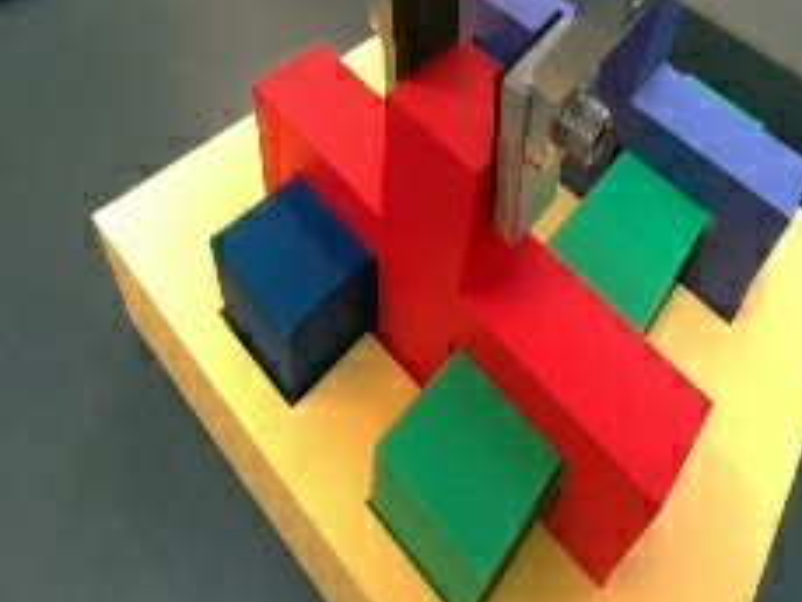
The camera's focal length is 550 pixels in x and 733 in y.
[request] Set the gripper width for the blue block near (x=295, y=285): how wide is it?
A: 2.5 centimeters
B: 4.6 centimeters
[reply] B
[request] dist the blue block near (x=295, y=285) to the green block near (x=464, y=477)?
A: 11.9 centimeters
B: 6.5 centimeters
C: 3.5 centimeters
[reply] B
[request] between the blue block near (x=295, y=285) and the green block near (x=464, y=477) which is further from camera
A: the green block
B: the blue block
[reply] B
